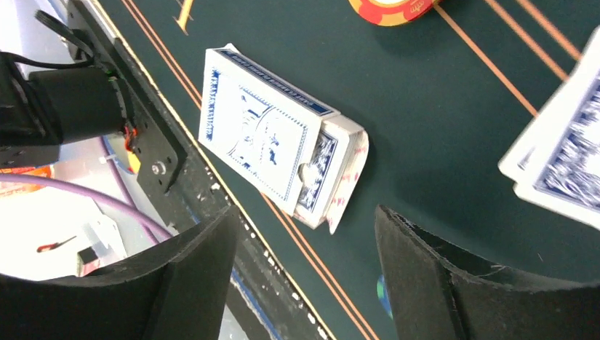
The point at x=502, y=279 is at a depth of 2.6 inches.
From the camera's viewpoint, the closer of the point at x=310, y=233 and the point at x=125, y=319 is the point at x=125, y=319.
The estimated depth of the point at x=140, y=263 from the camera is 3.2 inches.
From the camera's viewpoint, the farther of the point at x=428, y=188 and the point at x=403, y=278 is the point at x=428, y=188.
